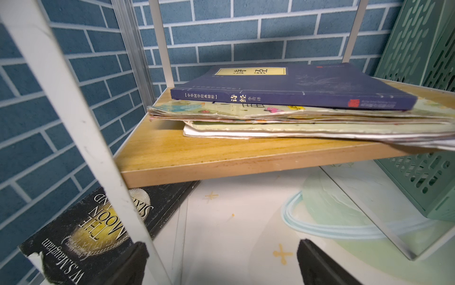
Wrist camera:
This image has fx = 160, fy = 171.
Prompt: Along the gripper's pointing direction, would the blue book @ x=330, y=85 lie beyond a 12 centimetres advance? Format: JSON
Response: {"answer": false}

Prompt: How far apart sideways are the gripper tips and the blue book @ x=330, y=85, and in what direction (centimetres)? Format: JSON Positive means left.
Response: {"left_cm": -9.5}

